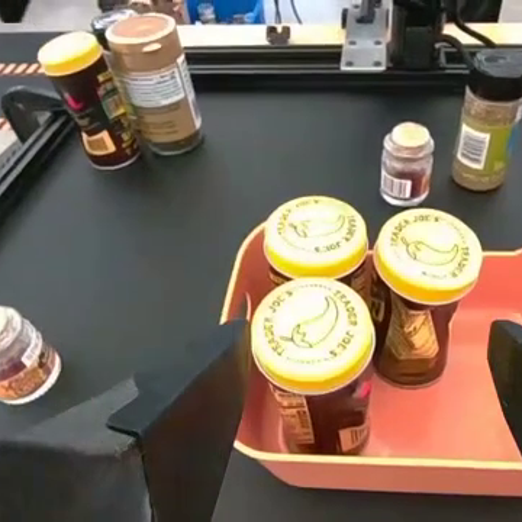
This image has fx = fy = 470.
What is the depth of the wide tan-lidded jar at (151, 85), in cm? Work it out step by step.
True size ≈ 5.5 cm
Opposite edges: (126, 93), (188, 76)
Size in pixels = √((188 - 126)² + (93 - 76)²) = 64 px
Distance = focal length · true size / size in pixels = 470 · 5.5 / 64 = 40.4 cm
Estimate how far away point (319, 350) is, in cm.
18.0
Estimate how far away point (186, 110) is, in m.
0.437
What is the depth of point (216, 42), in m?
0.605
